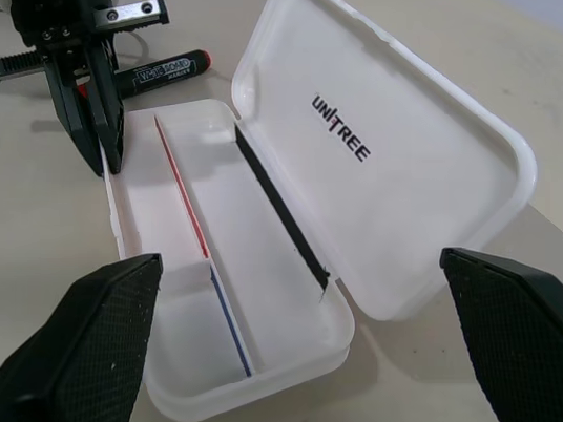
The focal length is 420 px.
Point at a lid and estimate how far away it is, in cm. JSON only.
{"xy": [396, 169], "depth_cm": 17.6}
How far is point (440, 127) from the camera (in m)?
0.160
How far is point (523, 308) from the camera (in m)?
0.071
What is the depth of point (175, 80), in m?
0.327
